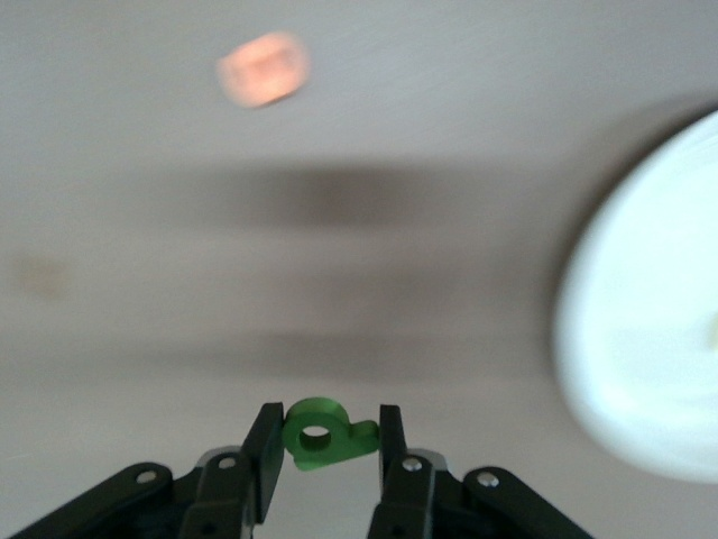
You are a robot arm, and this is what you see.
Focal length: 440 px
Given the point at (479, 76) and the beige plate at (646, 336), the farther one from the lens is the beige plate at (646, 336).
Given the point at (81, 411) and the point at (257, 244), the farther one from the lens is the point at (81, 411).
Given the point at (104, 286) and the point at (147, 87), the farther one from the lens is the point at (104, 286).
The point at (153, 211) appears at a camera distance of 217 millimeters.
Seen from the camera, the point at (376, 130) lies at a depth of 202 millimeters.
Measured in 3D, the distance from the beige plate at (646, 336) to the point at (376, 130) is 175 millimeters.
